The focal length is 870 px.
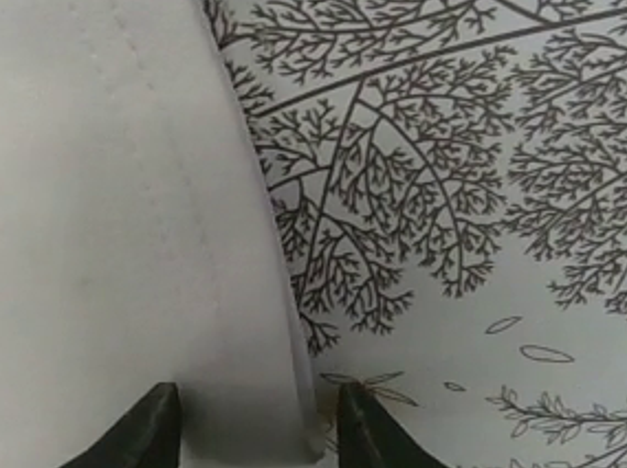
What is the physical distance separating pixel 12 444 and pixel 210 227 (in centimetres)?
5.9

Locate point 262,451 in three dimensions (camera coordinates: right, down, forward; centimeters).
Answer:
(-0.9, 4.0, 15.5)

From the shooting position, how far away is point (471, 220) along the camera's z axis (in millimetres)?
136

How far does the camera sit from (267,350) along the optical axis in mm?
146

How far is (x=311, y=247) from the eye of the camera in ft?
0.454

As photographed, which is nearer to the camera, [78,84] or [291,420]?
[78,84]

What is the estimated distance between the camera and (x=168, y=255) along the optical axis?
0.139 m

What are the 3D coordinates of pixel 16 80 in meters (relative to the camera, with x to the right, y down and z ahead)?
(-0.044, -0.023, 0.127)

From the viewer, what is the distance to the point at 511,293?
5.58 inches

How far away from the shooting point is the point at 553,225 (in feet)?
0.448

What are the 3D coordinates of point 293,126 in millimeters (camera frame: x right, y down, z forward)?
(-3, -16, 130)

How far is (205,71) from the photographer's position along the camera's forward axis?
0.414ft

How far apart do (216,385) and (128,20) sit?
0.063 meters

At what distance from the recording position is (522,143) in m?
0.131

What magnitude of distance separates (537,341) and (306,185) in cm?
4.8

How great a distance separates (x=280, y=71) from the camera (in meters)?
0.126

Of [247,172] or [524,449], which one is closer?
[247,172]

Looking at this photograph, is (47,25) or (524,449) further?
(524,449)

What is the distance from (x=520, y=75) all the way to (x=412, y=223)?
0.027m

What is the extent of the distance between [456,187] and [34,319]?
73 mm
